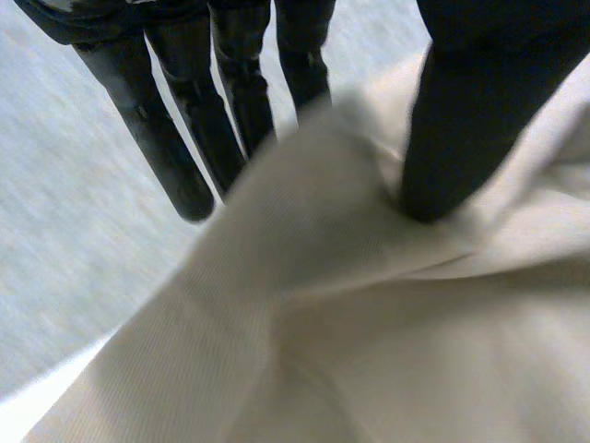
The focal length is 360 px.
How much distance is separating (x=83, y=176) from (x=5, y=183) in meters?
0.086

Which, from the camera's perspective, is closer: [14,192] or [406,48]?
[14,192]

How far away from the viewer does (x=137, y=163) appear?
1.733 ft

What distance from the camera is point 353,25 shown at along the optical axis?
688 mm

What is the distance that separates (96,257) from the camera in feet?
1.684

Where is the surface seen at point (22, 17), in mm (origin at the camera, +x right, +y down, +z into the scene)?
(-338, -256, 445)

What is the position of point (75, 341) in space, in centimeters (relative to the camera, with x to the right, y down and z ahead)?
(-31.4, 16.7, 51.0)

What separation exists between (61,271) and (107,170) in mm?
153

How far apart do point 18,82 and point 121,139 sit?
5.12 inches

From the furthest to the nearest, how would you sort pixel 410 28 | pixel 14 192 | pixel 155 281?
pixel 410 28
pixel 155 281
pixel 14 192

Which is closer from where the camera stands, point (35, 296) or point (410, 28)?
point (35, 296)

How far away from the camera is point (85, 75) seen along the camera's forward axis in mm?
483

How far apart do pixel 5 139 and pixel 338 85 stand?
1.736 ft

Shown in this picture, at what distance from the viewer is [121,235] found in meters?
0.527

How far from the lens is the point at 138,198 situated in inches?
20.97

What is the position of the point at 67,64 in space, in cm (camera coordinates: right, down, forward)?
(-30.1, -21.2, 47.2)

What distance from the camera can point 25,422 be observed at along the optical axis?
408 mm

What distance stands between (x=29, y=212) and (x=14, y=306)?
0.126 meters

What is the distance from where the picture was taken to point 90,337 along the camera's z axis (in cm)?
51.9

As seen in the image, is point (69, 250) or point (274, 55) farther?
point (274, 55)

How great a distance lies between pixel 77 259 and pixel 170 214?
5.49 inches

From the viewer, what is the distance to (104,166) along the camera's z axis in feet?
1.662

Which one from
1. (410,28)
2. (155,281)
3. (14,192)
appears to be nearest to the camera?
(14,192)
